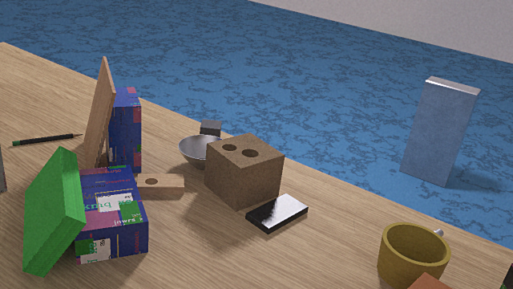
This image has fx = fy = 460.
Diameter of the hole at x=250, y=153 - 1.0 inches
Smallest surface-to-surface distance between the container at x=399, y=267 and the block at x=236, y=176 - 6.6 inches
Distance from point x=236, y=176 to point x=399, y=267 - 9.1 inches
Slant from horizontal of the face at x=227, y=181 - 90 degrees
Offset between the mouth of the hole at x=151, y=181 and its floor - 0.4 inches
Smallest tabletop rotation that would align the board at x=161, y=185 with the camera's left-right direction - 10 degrees
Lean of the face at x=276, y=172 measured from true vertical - 0 degrees
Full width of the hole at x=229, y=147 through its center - 0.8 inches
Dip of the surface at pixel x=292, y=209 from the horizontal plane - 1 degree
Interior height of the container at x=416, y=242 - 1.7 inches
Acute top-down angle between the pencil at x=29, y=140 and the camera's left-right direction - 31 degrees
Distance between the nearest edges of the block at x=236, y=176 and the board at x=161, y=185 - 1.2 inches
